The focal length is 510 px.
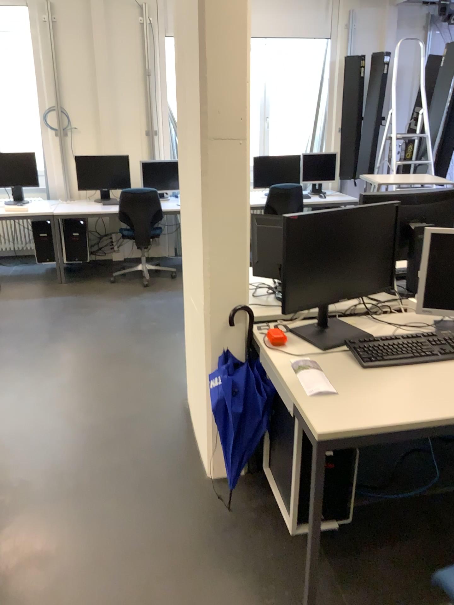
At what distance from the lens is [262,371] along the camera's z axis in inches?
80.3

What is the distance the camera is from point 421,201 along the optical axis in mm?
2520

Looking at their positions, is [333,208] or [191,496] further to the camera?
[191,496]

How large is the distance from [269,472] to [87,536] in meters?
0.76

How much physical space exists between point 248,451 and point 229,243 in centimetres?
86

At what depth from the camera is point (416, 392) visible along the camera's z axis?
1.60m

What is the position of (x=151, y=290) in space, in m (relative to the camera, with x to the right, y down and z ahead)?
(-0.71, -0.05, 4.80)

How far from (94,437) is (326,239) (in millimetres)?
1593

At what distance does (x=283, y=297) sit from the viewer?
1.89 metres

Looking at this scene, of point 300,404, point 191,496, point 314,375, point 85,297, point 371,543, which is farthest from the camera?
point 85,297

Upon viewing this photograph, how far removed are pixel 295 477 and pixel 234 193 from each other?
3.38ft

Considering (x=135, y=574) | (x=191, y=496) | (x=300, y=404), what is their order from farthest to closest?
(x=191, y=496)
(x=135, y=574)
(x=300, y=404)

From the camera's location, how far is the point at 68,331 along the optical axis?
394 cm

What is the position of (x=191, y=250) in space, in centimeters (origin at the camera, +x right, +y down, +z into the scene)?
(-14, -18, 202)

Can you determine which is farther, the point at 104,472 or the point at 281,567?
the point at 104,472

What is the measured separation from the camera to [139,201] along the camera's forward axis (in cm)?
495

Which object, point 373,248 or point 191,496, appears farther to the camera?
point 191,496

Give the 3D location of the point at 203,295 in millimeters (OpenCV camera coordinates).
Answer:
(-92, -2, 2062)

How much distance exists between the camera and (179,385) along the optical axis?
10.2 feet

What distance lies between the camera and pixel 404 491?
2211 mm

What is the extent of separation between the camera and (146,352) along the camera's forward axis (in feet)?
11.7

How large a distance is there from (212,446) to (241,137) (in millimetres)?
1398

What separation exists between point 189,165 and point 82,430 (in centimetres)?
156
